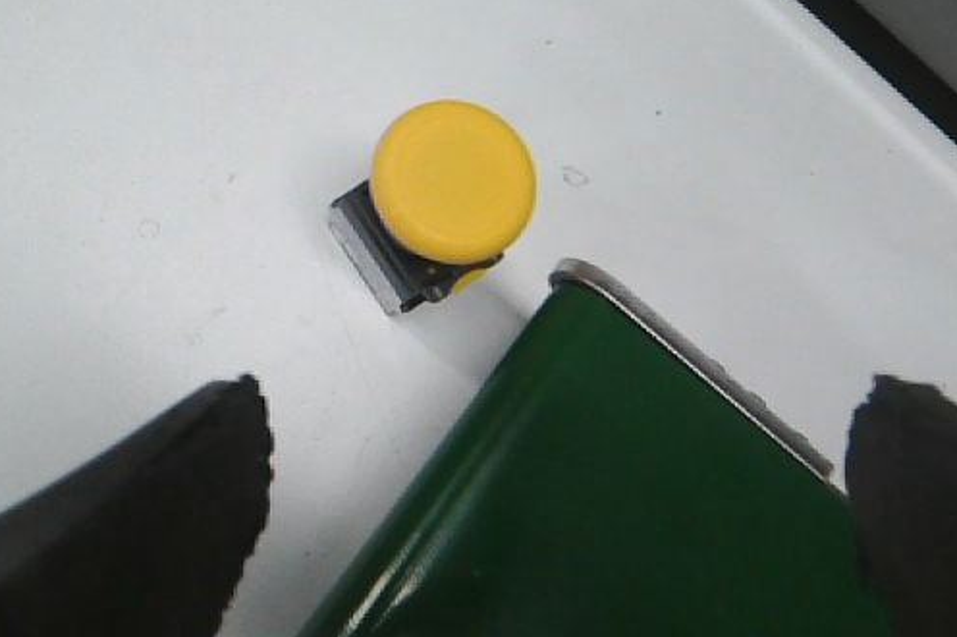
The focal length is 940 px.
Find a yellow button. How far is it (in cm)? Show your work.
Location: (454, 186)
Opposite edges: (371, 182), (535, 182)
Apparent size = 535 - 371 = 164 px
Actual size ~ 3.7 cm
Depth = focal length * actual size / apparent size = 940 * 3.7 / 164 = 21.2 cm
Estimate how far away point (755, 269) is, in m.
0.320
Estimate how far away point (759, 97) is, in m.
0.338
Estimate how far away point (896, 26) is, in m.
0.353
